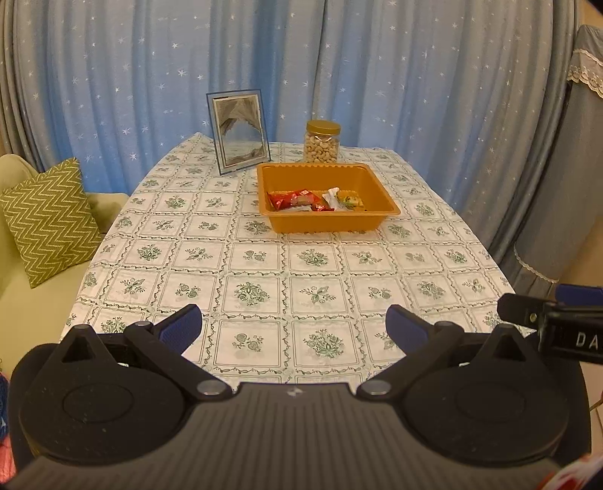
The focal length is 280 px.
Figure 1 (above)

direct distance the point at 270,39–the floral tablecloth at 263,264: 82.5cm
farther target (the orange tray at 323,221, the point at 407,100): The point at 407,100
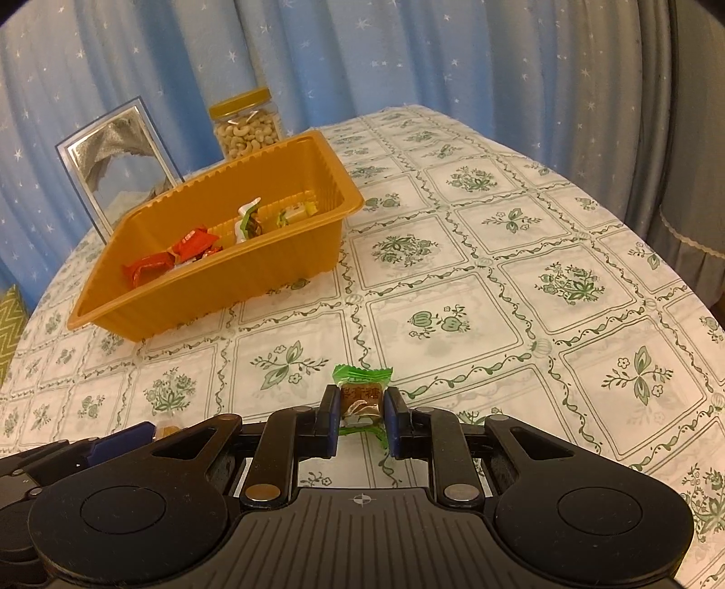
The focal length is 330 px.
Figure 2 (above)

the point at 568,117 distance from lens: 77.7cm
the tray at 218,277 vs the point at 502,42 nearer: The tray at 218,277
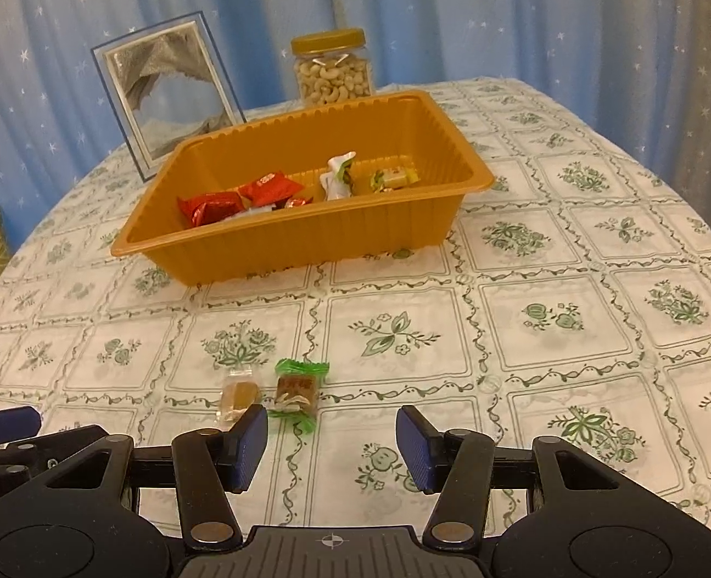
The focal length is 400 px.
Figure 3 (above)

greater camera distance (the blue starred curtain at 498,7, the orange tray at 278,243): The blue starred curtain
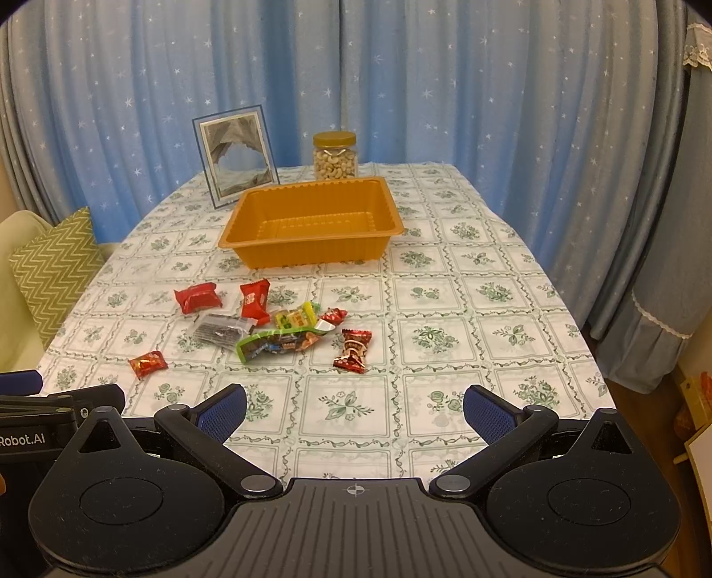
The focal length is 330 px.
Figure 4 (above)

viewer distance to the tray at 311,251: 48.5cm
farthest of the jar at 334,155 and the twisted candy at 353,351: The jar
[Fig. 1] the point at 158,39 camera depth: 72.5cm
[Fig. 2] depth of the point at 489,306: 21.2cm
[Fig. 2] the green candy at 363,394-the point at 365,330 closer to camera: The green candy at 363,394
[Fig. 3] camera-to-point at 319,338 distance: 25.0cm
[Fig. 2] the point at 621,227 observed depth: 23.2cm
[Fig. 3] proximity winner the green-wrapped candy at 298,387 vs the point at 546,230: The green-wrapped candy at 298,387
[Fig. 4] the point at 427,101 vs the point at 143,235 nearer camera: The point at 143,235
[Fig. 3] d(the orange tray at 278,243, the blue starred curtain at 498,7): 68.3cm
